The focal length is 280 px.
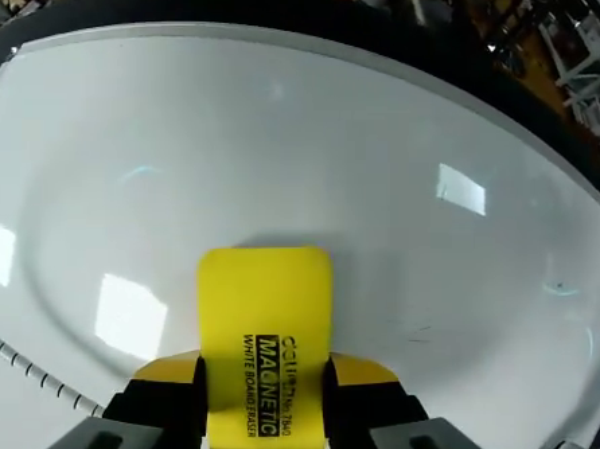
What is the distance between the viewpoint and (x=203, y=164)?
0.132 metres

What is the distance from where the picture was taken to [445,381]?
12.9cm

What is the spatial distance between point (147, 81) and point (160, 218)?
0.088 m

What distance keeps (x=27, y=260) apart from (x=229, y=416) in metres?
0.150

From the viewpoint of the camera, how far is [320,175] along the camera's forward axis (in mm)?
138

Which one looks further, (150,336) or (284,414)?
(150,336)

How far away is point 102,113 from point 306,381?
0.578 feet

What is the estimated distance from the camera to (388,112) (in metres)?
0.148

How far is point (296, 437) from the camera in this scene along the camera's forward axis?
8.3cm

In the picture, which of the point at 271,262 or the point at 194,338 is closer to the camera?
the point at 271,262

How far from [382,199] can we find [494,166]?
0.093m

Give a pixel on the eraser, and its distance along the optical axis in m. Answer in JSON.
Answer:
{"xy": [265, 320], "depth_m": 0.088}

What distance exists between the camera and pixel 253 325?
8.7 cm

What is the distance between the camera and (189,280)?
0.123 metres

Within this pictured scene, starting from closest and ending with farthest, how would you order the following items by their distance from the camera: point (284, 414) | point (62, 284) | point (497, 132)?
1. point (284, 414)
2. point (62, 284)
3. point (497, 132)

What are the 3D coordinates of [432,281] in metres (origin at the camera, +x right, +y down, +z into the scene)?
(0.070, 0.029, 0.136)

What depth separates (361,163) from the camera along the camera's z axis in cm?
14.1

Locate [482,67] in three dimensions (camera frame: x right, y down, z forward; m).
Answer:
(0.152, -0.126, 0.169)
